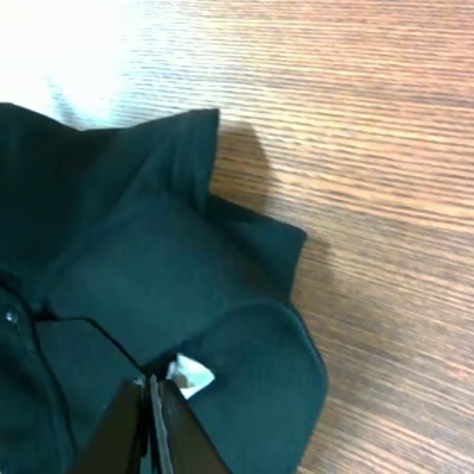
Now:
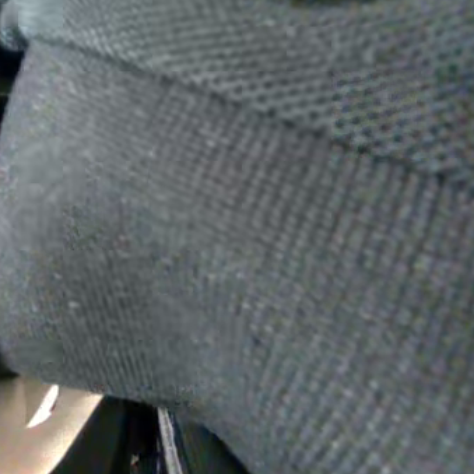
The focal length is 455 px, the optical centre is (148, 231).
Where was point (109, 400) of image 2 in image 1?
on the gripper
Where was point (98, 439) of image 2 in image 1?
on the gripper
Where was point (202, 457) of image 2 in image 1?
on the gripper
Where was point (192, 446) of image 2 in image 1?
on the gripper
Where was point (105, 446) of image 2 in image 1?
on the gripper
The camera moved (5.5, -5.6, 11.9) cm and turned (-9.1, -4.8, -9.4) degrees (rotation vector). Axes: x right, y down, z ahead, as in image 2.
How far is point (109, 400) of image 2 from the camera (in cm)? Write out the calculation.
Same point in image 1: it moves with the camera, so can't triangulate
Depth ≈ 7.7 cm
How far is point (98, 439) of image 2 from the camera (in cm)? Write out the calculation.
Same point in image 1: it moves with the camera, so can't triangulate
Depth ≈ 6.5 cm
